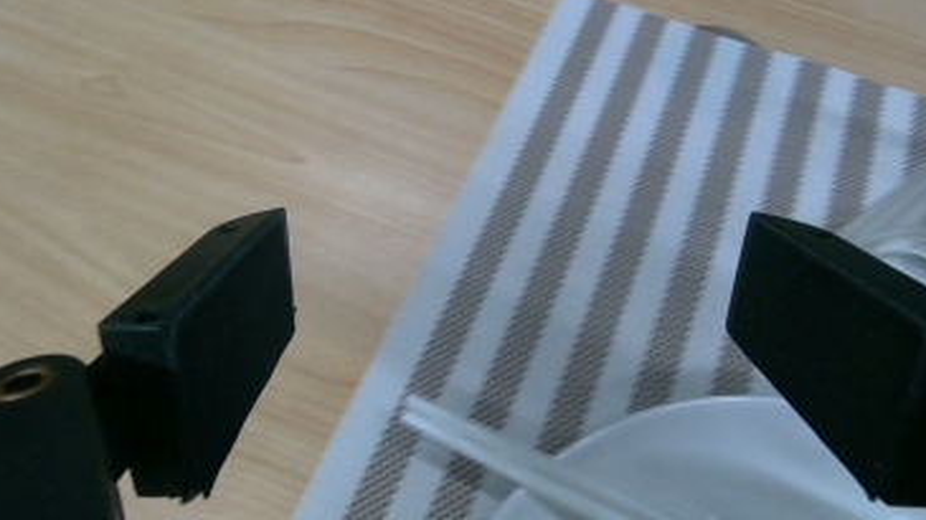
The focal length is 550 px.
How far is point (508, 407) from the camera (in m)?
0.18
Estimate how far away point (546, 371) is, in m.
0.18
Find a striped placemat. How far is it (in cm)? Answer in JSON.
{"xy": [671, 130], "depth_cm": 21.9}
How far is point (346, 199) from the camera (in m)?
0.21
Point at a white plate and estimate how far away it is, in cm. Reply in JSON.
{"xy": [716, 457], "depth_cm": 15.9}
